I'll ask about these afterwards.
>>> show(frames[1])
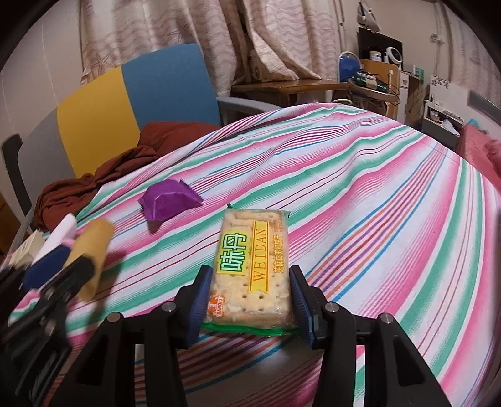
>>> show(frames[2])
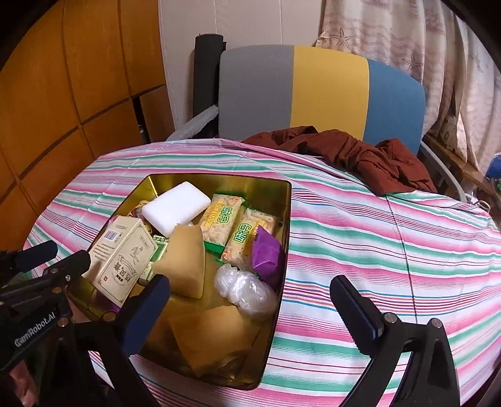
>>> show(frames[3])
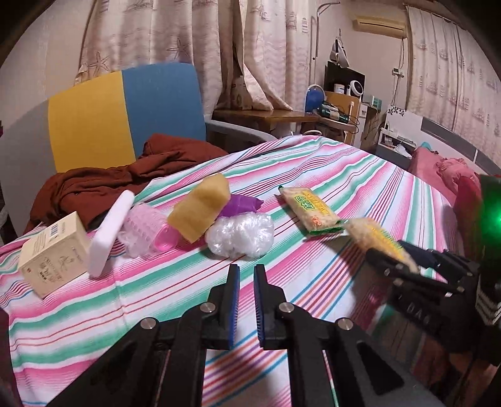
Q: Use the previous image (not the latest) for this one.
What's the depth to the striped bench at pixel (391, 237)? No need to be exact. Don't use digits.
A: Twenty-seven centimetres
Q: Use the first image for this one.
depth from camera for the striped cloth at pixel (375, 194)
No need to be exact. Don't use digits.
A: Seventeen centimetres
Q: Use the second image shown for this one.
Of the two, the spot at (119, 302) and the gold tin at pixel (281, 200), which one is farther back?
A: The gold tin at pixel (281, 200)
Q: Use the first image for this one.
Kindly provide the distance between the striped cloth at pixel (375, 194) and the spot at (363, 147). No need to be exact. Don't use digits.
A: Thirteen centimetres
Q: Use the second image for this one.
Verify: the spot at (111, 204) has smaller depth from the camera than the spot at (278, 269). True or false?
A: False
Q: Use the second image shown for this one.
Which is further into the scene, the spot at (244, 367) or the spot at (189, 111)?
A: The spot at (189, 111)
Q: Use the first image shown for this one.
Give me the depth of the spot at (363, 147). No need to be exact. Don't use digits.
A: Twenty-five centimetres
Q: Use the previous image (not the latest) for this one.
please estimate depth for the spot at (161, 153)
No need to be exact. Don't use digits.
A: Fifty-two centimetres
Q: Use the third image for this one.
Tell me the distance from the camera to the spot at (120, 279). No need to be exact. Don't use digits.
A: Sixteen centimetres
